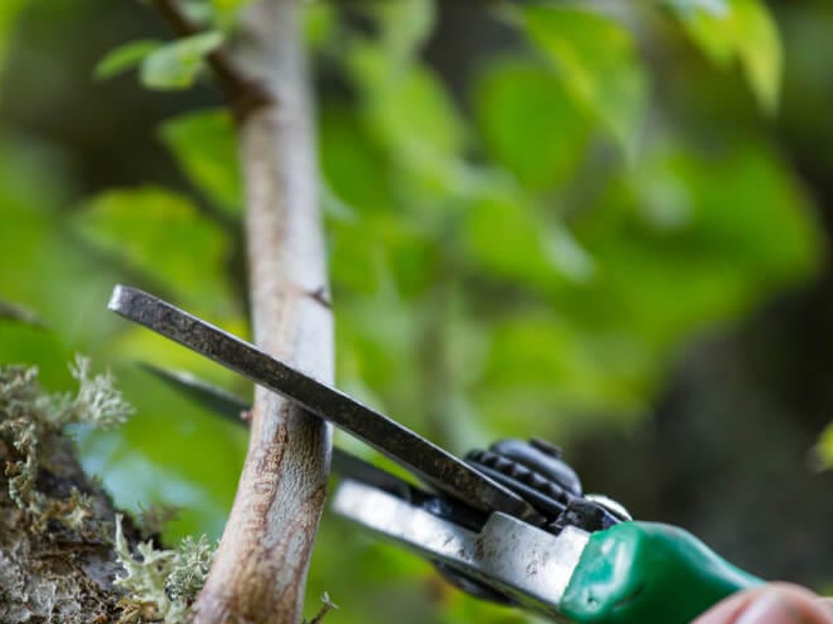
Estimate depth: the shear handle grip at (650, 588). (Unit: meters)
That's 0.209 meters.
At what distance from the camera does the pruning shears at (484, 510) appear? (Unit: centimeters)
23.8 centimeters.
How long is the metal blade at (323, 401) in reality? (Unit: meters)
My estimate is 0.063 meters.
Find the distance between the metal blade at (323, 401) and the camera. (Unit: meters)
It's roughly 0.223 meters from the lens.
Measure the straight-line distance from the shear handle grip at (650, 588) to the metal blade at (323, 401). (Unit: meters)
~0.048 meters
